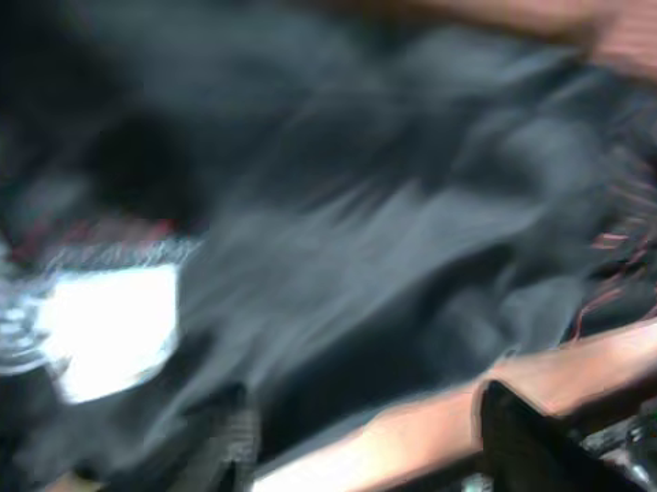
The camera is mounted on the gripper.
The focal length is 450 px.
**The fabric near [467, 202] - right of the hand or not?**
Yes.

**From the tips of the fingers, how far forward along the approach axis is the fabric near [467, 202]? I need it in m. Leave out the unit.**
0.086

